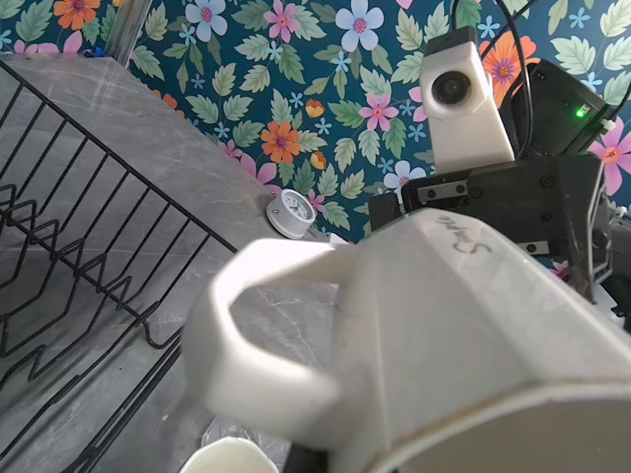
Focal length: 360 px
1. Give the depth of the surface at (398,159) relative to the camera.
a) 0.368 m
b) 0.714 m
b)
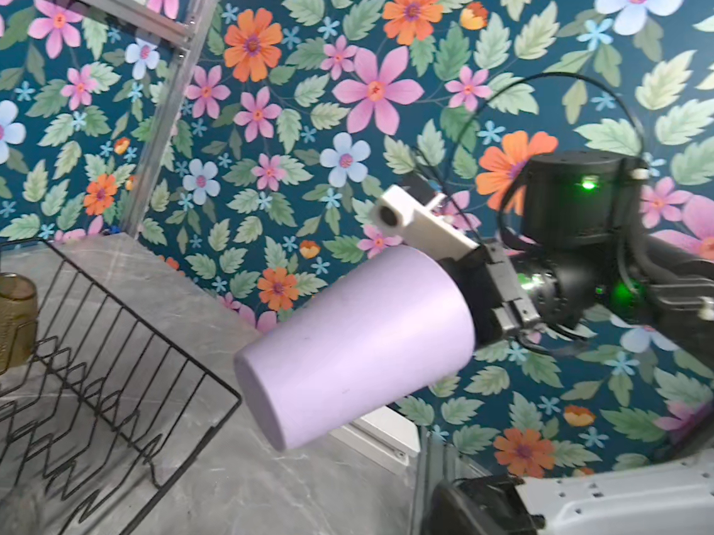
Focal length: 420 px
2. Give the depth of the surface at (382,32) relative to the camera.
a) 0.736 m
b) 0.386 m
a)
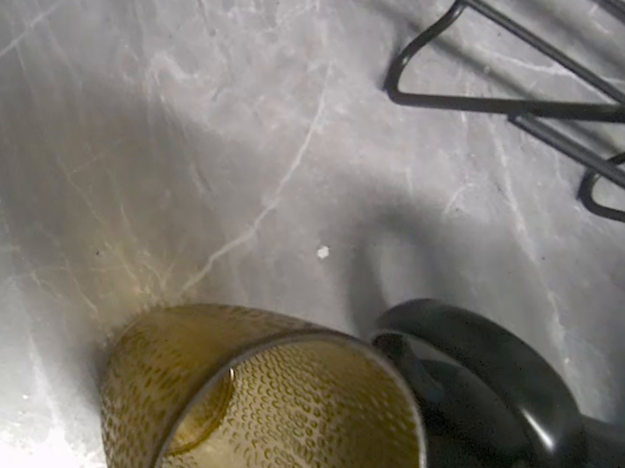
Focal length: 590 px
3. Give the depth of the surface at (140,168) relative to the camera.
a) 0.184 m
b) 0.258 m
a)
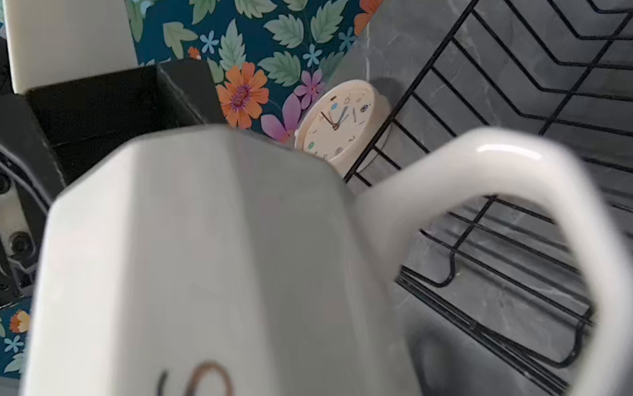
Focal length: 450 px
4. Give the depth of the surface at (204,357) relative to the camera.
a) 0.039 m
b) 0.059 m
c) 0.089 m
b)
